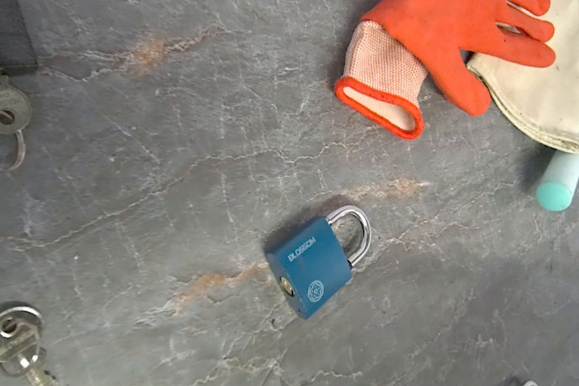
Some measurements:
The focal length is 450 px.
### To end up at the larger key, does the orange glove have to move farther from the camera or closer to it?
closer

### I need to know whether the blue padlock is narrow enough for fingers that open to 1.8 cm. Is it? (yes/no)
no

### From the camera's view, to reach the larger key, which way must the orange glove travel horizontally?
left

### Which direction, right or left, would a robot push the orange glove to get it to the blue padlock?
left

### Starting at the blue padlock in the picture, would you move down or up to reach the orange glove?
up

### Which way in the image, up or down, should the robot move the larger key to put it at the blue padlock?
up

